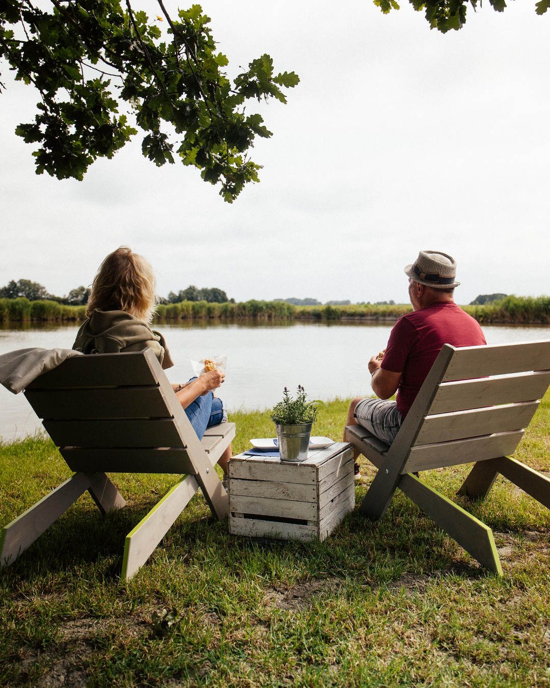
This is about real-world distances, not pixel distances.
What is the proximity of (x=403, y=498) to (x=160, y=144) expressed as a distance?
12.5 ft

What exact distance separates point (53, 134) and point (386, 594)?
4561 millimetres

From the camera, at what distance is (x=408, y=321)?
9.72 feet

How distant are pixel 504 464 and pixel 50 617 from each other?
2.87 m

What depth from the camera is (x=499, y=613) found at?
2.08 metres

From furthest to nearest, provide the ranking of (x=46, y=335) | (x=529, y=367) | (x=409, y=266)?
(x=46, y=335) > (x=409, y=266) > (x=529, y=367)

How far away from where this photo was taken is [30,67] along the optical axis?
398cm

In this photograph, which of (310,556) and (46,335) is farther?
(46,335)

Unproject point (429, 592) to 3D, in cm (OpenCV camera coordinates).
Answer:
(76, 122, 225)

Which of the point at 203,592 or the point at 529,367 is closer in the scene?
the point at 203,592

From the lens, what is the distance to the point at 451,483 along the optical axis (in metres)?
3.86

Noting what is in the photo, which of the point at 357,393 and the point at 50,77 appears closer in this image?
the point at 50,77

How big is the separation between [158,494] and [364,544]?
6.10 feet

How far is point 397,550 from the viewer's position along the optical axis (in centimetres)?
270

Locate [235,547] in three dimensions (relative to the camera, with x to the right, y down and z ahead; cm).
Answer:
(-24, 121, 274)

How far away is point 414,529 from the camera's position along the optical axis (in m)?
2.96

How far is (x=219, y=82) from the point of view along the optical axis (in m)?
3.72

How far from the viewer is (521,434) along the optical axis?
124 inches

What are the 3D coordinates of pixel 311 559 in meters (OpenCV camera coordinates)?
(0.21, 1.20, 2.56)

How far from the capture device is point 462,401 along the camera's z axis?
2.66m

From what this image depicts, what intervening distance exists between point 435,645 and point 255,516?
1315 millimetres

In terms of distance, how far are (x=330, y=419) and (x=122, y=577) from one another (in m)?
4.66

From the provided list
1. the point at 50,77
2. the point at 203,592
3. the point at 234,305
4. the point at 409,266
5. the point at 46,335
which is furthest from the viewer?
the point at 234,305
